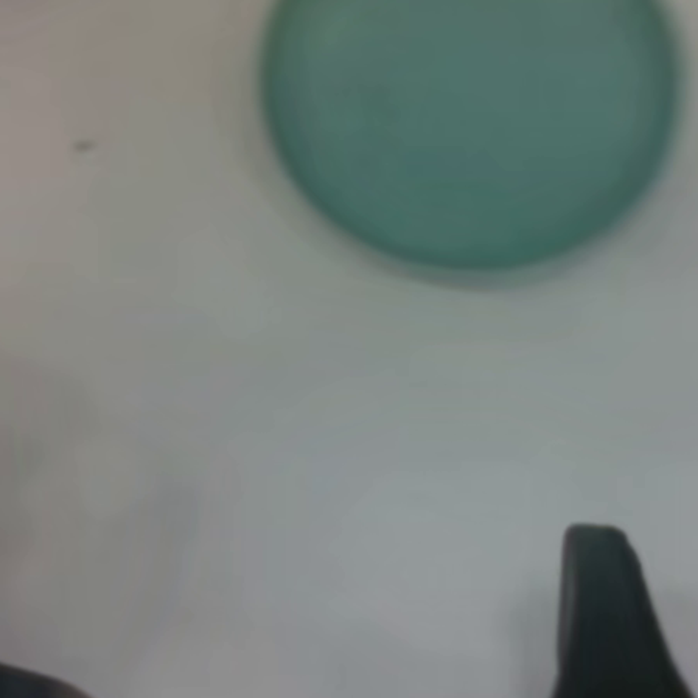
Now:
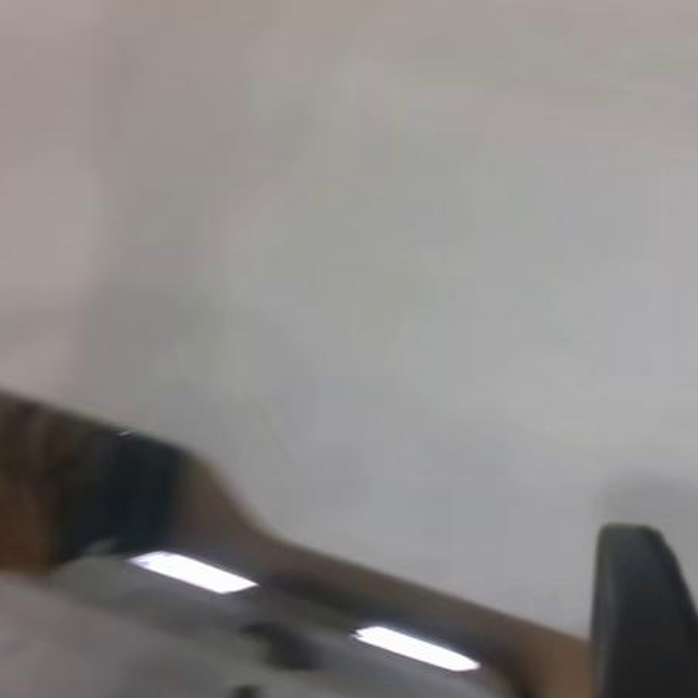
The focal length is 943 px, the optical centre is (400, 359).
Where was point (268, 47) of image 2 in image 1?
[166, 272]
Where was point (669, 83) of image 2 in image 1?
[538, 309]
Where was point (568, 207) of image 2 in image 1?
[453, 422]
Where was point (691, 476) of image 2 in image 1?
hidden
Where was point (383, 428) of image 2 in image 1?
[280, 646]
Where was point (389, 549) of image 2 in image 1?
out of view
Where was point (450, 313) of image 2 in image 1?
[344, 526]
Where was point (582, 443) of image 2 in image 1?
[475, 655]
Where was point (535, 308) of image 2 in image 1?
[426, 520]
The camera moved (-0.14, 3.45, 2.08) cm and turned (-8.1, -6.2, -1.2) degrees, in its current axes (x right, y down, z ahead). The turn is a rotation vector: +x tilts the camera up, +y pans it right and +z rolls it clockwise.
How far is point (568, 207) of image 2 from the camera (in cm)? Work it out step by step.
Match in image 1: (453, 422)
Lens distortion: small
With the camera's turn undone = (453, 422) rotated by (8.1, 6.2, 1.2) degrees = (557, 290)
Parallax in y = 290 - 207 = 83 px
Pixels from centre = 290 - 359 = -69 px
Depth = (focal length × move down - pixels from centre × move ahead) / parallax = (943 × 3.45 - (-69) × 2.08) / 83 = (3253.35 - (-143.52)) / 83 = 3396.87 / 83 = 40.9 cm
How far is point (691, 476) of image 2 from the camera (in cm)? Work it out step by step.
Match in image 1: hidden, so can't triangulate
Depth by eye ≈ 38.8 cm
